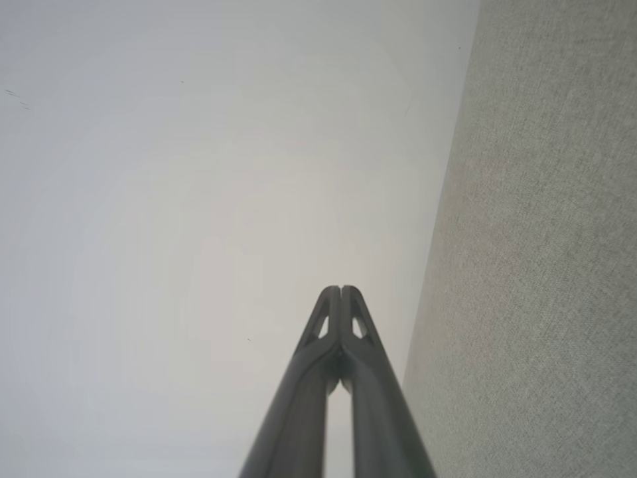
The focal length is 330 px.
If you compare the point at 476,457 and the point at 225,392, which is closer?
the point at 476,457

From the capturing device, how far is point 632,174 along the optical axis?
0.124m

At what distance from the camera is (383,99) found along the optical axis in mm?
542

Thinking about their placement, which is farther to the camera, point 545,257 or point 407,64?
point 407,64

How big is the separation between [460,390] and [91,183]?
0.666 m

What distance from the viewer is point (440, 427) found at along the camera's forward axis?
32.3 cm

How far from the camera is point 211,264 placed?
0.650 metres

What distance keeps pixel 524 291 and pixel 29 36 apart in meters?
0.736

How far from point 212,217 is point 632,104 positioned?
593 mm

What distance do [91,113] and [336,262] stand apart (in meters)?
0.486

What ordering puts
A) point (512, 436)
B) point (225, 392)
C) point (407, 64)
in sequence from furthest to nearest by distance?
1. point (225, 392)
2. point (407, 64)
3. point (512, 436)

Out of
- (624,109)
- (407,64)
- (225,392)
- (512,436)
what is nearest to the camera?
(624,109)

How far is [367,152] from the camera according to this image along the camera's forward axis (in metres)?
0.573

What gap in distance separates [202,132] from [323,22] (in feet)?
0.847

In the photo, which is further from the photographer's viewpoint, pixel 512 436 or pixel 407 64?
pixel 407 64

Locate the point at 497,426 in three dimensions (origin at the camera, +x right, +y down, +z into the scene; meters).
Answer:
(0.125, 0.131, 0.211)

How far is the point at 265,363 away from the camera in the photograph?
72.3cm

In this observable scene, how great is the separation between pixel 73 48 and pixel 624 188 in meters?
0.707

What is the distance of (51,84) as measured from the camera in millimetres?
551

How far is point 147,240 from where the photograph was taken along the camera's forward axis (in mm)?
637

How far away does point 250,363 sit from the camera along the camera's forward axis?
2.362 feet

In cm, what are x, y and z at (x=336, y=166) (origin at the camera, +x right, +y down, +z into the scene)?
(3.3, -12.6, 58.5)

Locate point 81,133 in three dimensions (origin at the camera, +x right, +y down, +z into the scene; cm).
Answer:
(-39.8, -17.6, 57.9)
